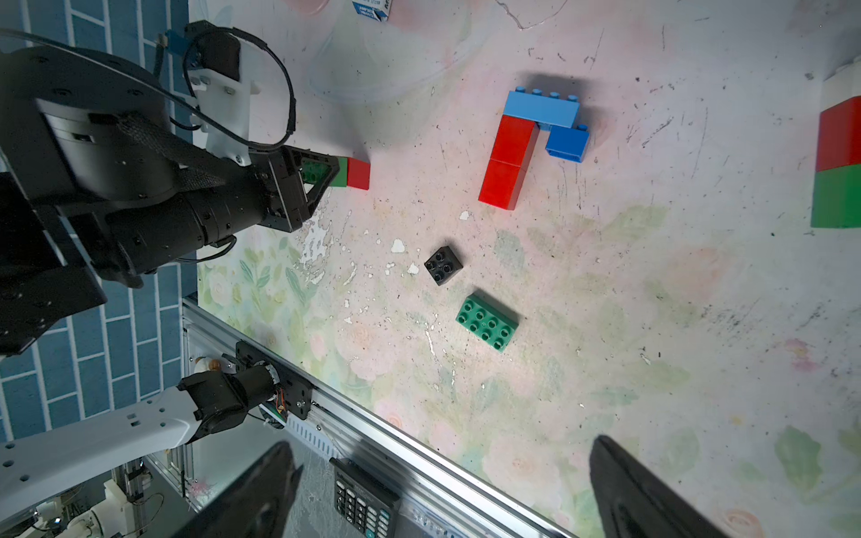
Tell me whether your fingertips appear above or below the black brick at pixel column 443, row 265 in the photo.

Below.

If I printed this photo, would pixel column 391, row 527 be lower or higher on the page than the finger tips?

Lower.

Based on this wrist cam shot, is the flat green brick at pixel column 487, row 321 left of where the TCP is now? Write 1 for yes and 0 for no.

0

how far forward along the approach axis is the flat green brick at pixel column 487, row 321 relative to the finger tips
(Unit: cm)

~22.4cm.

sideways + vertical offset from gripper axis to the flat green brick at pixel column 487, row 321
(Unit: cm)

Right: 5.7cm and down: 10.6cm.

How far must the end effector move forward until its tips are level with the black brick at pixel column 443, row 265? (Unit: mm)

~258mm.

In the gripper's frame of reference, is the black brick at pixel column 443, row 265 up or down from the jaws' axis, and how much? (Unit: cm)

Down: 5.7cm.

